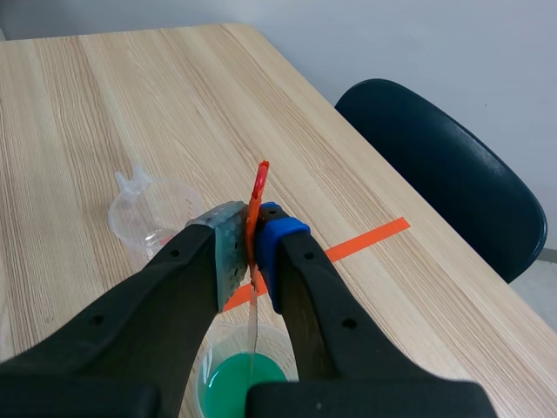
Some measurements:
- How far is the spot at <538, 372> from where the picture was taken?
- Roughly 39.0 cm.
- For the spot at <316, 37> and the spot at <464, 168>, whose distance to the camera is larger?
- The spot at <316, 37> is further.
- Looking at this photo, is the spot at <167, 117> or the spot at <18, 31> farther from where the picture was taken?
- I think the spot at <18, 31>.
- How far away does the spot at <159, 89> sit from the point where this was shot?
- Its depth is about 62.8 cm.
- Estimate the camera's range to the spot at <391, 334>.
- The camera is 39.4 cm from the spot at <391, 334>.
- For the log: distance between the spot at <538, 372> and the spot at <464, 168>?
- It's about 29.4 cm.
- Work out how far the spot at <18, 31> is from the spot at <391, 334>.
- approx 115.9 cm
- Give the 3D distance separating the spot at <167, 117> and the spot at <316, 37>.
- It comes to 48.2 cm.
